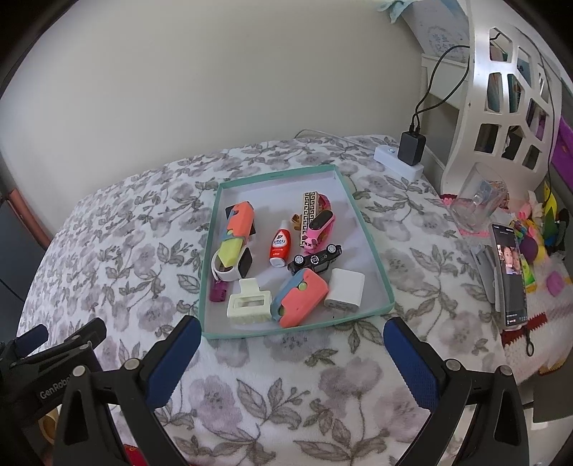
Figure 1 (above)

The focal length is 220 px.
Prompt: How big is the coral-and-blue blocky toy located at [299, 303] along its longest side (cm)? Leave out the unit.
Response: 6.9

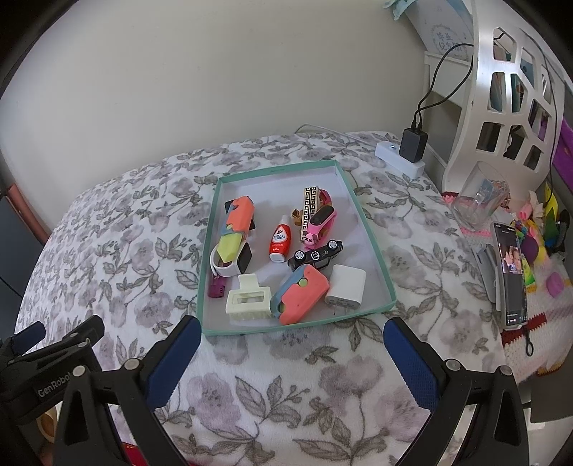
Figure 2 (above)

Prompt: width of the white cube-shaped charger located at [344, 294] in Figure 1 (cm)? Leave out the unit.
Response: 4.0

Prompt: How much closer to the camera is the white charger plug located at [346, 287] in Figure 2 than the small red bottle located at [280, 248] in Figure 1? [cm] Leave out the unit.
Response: 5.7

